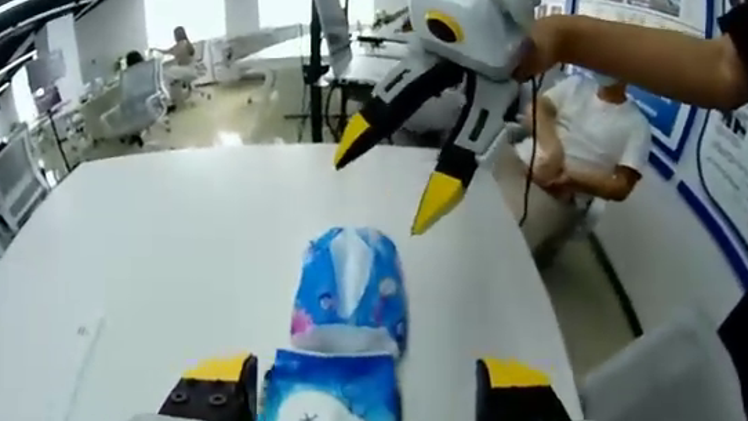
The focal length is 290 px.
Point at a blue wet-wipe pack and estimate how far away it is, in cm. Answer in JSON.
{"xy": [349, 304], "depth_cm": 24.5}
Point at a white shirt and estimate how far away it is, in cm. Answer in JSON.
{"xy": [602, 134], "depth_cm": 73.1}
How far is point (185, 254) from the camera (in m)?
0.347
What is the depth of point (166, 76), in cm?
268.7
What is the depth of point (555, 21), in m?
0.181
